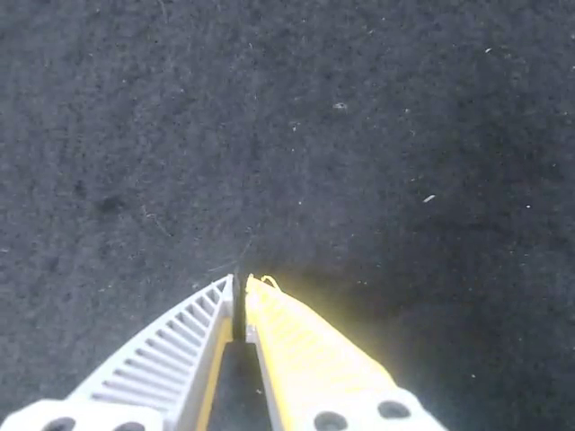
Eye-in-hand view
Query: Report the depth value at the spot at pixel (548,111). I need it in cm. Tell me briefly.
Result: The depth is 15.1cm.
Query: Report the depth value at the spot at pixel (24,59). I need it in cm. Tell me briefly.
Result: Estimated at 15.6cm.
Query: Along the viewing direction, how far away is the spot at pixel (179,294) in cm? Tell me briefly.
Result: I'd estimate 14.9cm.
